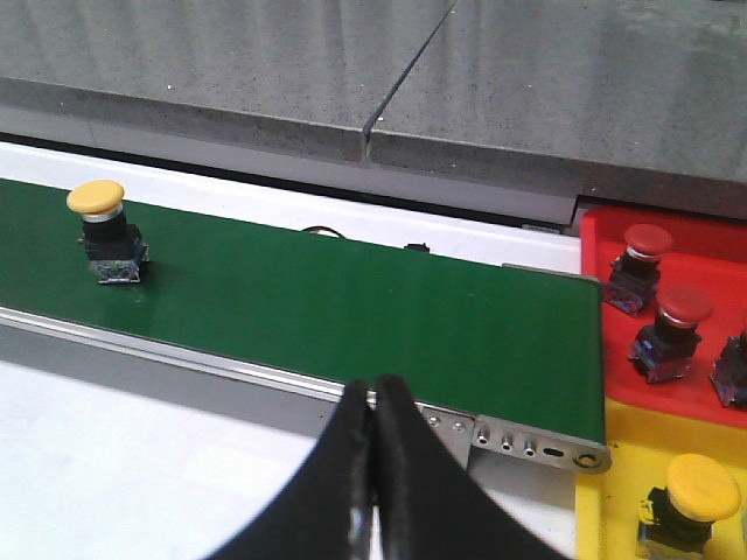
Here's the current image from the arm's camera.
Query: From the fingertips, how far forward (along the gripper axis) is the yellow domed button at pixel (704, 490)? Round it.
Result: 15 cm ahead.
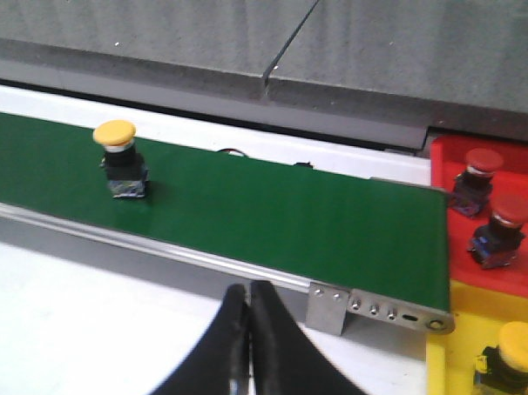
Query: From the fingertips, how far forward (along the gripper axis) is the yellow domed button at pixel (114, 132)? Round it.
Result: 30 cm ahead.
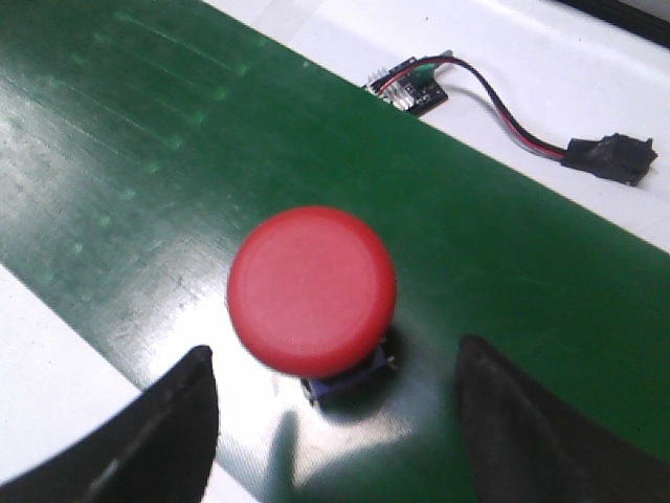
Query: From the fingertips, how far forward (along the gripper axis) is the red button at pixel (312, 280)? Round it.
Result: 1 cm ahead.
